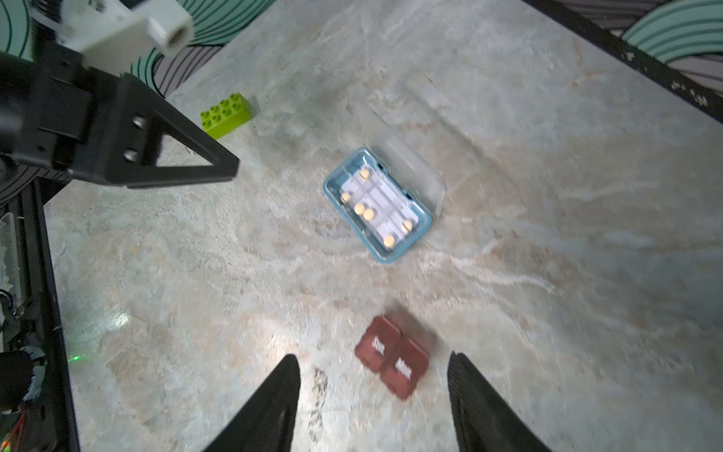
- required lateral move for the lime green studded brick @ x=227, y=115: left
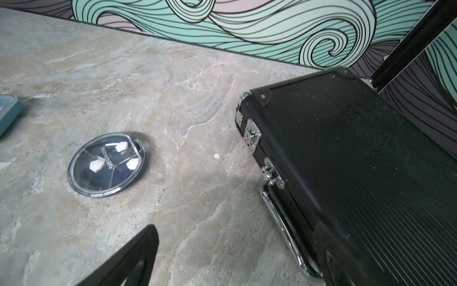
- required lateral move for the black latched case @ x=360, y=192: right
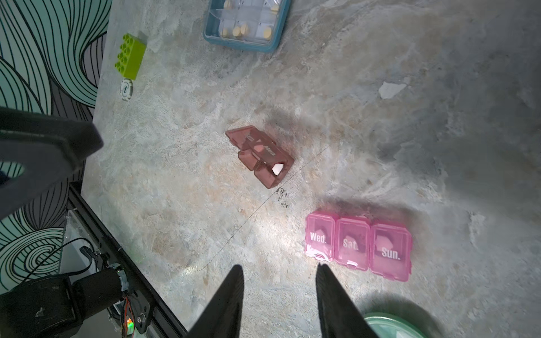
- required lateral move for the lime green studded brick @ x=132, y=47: left
